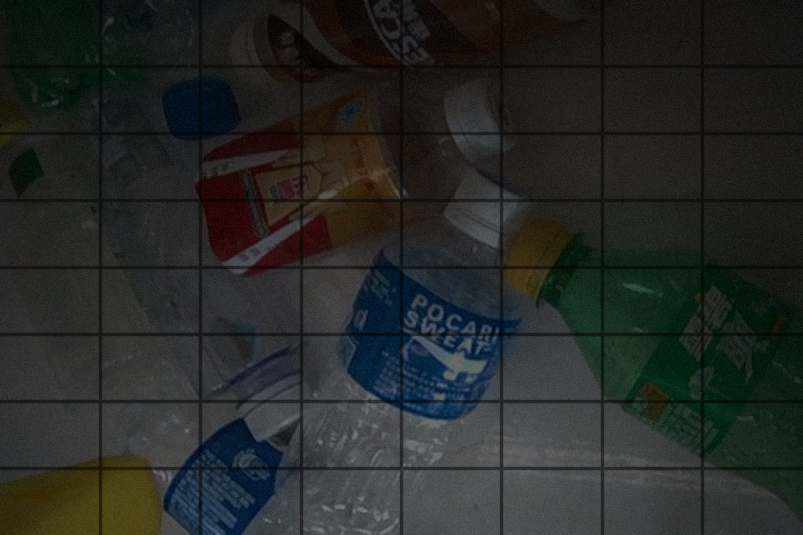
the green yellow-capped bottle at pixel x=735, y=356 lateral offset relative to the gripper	right by 7.7 cm
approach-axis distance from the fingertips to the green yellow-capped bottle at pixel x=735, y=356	10.2 cm
